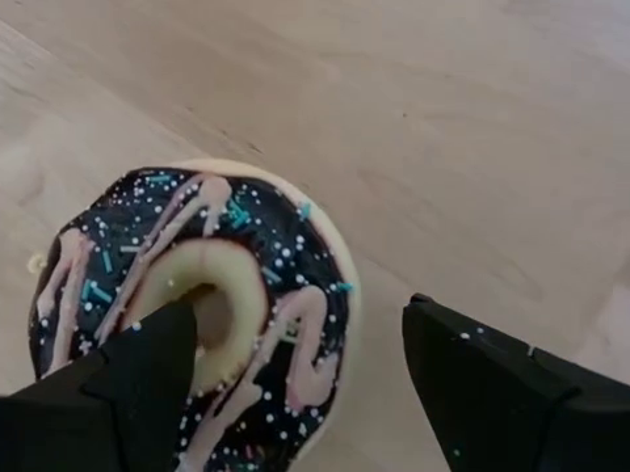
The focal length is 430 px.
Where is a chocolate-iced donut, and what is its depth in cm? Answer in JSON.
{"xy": [201, 227], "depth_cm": 9.9}
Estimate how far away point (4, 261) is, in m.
0.13
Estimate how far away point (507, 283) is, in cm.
12.1
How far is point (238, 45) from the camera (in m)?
0.14
